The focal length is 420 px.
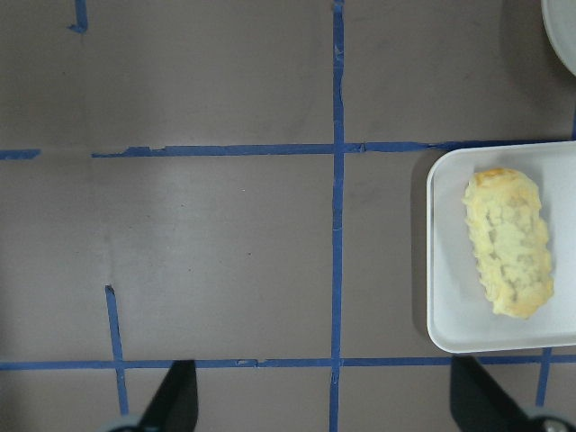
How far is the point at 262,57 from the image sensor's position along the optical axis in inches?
15.81

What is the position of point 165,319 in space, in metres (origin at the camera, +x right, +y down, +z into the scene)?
(-0.138, 0.114, 0.464)

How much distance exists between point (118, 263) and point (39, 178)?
117 mm

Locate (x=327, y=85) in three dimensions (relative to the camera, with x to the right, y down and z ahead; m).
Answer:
(0.036, -0.127, 0.407)

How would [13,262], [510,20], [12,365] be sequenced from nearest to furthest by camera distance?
[510,20], [13,262], [12,365]

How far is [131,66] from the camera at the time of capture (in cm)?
40.4

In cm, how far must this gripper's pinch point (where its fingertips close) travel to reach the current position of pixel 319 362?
33.3

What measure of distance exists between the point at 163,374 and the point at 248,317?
0.404 feet

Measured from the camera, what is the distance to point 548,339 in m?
0.46

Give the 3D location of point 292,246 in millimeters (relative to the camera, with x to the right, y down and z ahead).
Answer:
(3, 32, 444)

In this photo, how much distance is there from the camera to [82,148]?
0.42 metres

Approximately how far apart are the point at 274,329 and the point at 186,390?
0.34 m

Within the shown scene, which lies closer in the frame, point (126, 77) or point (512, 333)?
point (126, 77)

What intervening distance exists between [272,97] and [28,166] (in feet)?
0.85

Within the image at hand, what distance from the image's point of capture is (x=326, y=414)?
490mm

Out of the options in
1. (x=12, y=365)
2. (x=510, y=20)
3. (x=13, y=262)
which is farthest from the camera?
(x=12, y=365)

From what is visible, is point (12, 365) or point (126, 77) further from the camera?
point (12, 365)

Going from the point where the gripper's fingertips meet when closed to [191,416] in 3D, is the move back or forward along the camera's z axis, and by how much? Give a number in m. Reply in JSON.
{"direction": "back", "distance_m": 0.023}

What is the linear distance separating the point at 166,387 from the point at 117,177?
0.35m

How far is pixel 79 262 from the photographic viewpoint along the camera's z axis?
1.475 feet

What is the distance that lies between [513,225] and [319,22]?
264mm

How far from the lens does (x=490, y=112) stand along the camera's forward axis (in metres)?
0.41

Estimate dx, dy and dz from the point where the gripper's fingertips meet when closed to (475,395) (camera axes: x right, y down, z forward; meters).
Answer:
(0.044, -0.004, -0.035)

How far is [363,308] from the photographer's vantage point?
45.9cm

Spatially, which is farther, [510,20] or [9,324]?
[9,324]

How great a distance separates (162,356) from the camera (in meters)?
0.47

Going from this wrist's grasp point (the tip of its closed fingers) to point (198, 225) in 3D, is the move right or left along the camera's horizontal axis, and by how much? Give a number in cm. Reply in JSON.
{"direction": "left", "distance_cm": 10.8}
